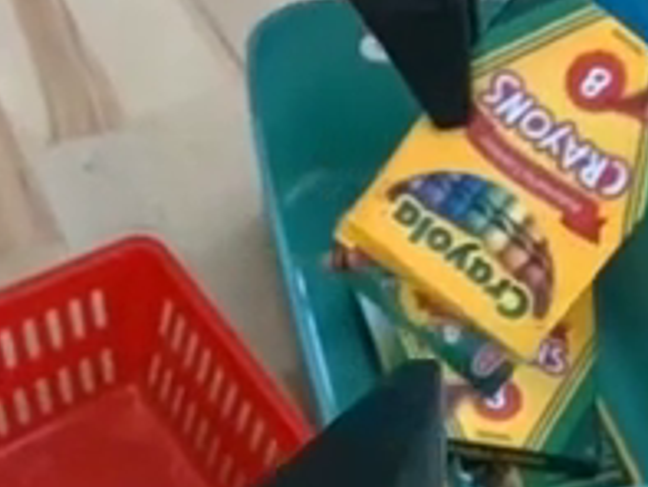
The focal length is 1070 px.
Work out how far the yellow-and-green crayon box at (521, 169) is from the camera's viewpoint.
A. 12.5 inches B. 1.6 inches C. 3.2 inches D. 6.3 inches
A
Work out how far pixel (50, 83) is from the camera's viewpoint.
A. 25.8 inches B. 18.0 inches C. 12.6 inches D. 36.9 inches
B
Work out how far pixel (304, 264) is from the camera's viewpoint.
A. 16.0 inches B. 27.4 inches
A
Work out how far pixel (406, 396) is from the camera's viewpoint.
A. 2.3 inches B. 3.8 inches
B
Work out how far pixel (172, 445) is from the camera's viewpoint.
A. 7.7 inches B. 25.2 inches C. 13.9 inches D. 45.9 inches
C
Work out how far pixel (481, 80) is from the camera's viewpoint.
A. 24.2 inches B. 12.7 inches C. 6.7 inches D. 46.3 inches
B
